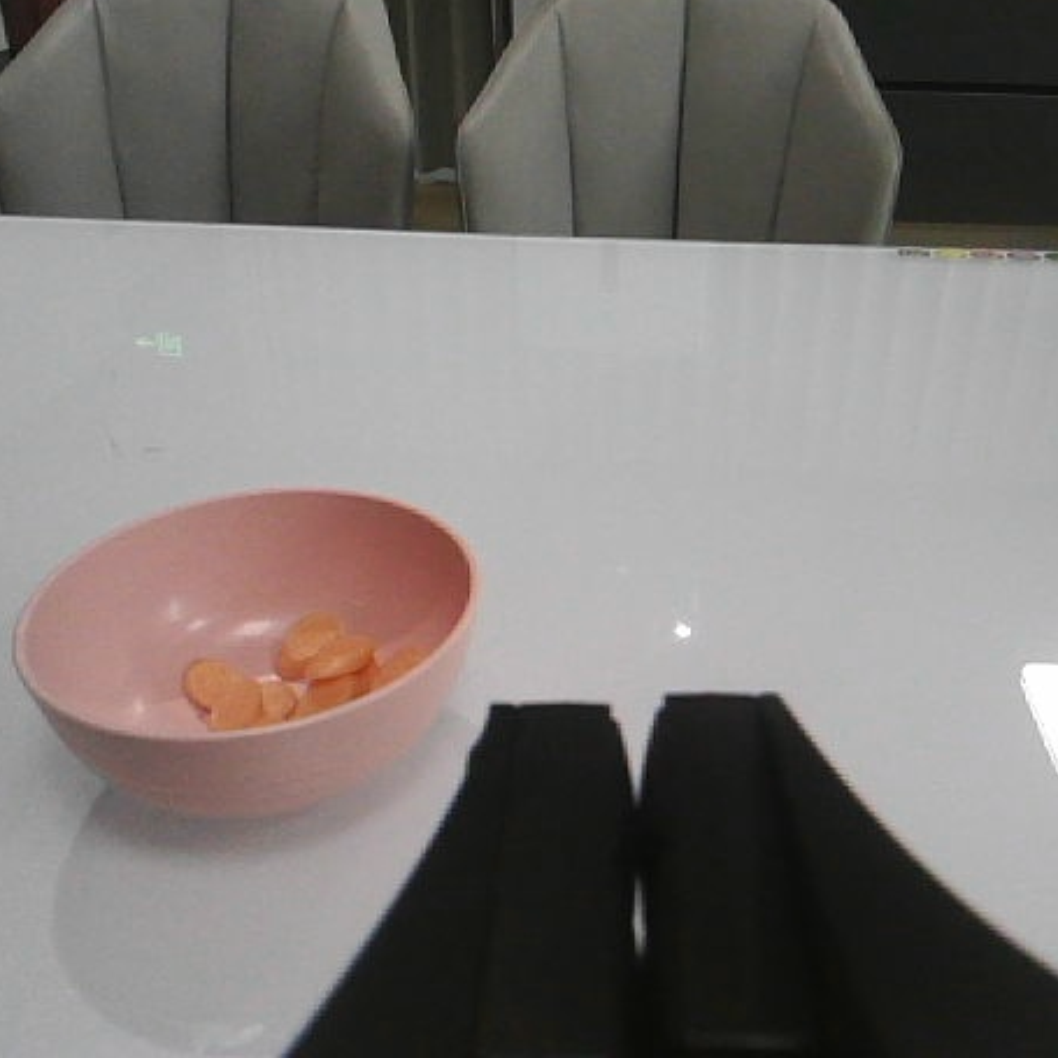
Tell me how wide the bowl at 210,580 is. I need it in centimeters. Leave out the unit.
13
